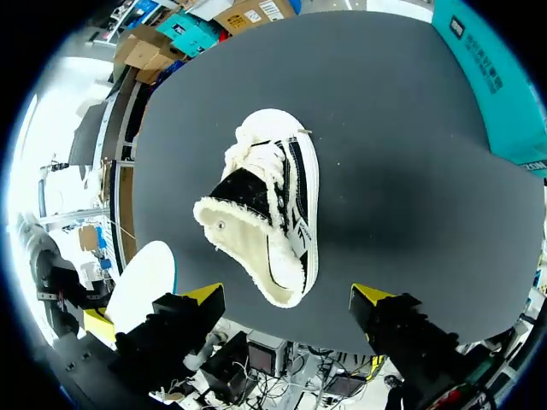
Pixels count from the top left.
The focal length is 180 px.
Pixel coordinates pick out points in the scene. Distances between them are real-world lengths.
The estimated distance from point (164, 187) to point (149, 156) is 16.2 cm.
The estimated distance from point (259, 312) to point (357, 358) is 90.6 cm.
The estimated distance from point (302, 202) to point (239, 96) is 24.0 cm.
